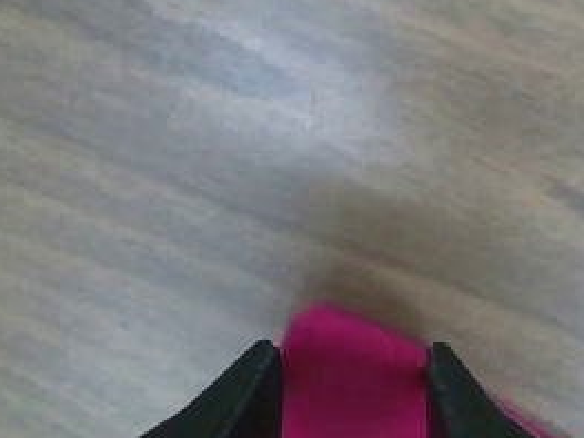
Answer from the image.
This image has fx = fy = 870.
[request] is the camera less than 36 cm away from the spot at pixel (18, 178)
Answer yes or no.
[reply] yes
[request] Say the depth of the spot at pixel (454, 227). Give it in cm.
[reply] 15.2 cm
[request] Along the viewing direction, how far away is the spot at pixel (325, 50)? Give it in cm.
[reply] 15.1 cm
[request] Tell me the distance between the camera and the spot at pixel (67, 156). Give it in cm.
[reply] 16.2 cm
[request] Depth of the spot at pixel (25, 316) from the viewer? Give it in cm.
[reply] 16.8 cm
